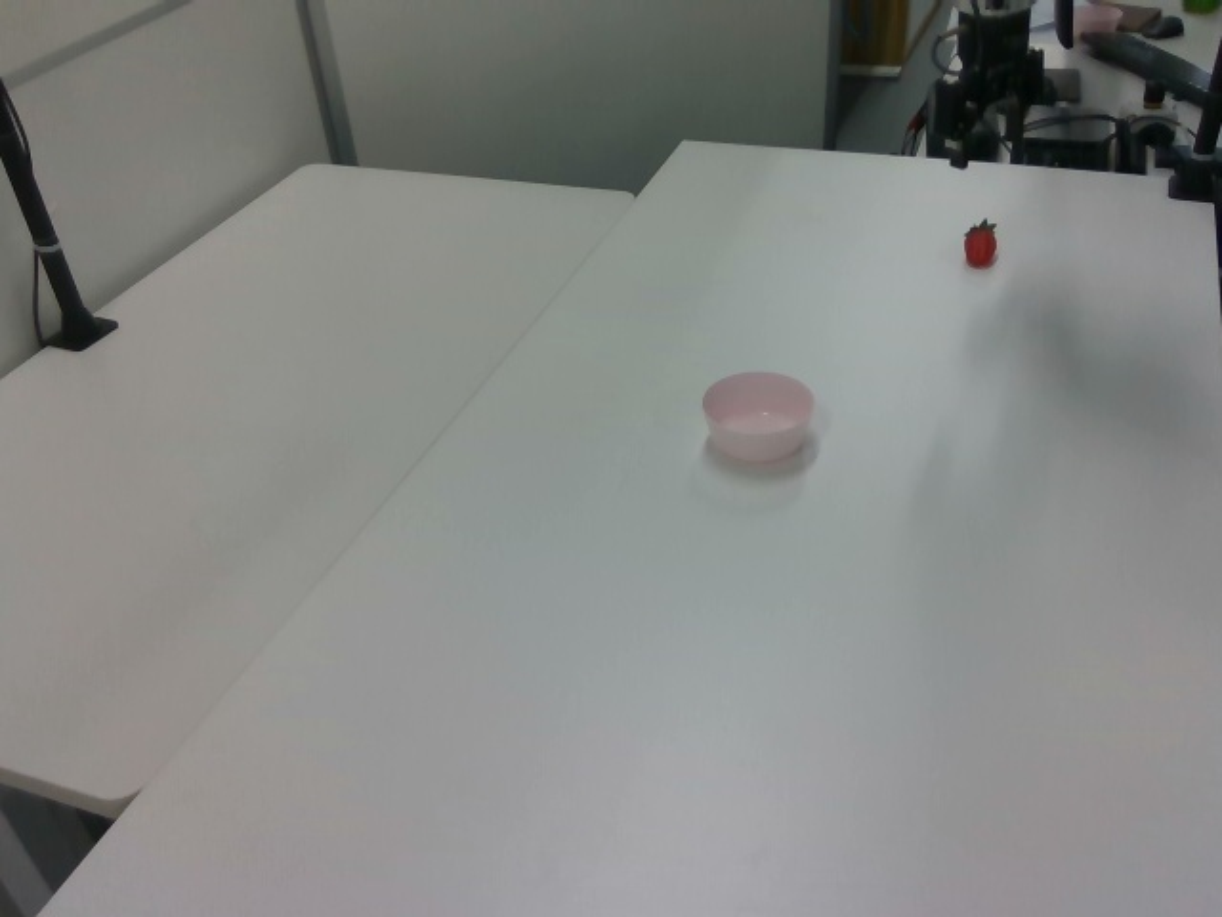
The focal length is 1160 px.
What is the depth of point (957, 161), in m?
1.313
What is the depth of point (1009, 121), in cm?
135.0
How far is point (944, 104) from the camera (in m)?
1.273
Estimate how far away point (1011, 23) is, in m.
1.219
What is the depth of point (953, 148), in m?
1.309
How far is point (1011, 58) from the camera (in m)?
1.242
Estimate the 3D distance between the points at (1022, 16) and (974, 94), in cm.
9.0
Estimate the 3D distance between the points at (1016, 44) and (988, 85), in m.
0.052
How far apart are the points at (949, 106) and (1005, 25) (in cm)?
9.5
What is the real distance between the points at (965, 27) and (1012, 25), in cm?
4.9
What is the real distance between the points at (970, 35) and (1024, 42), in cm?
5.7
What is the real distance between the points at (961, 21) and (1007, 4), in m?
0.059
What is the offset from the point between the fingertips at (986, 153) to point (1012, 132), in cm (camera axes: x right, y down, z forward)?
3.4, -2.7, 0.9
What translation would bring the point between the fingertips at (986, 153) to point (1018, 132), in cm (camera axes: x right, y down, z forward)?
3.8, -2.5, 0.1
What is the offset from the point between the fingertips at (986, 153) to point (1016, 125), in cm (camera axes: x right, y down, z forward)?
3.5, -3.3, -0.1
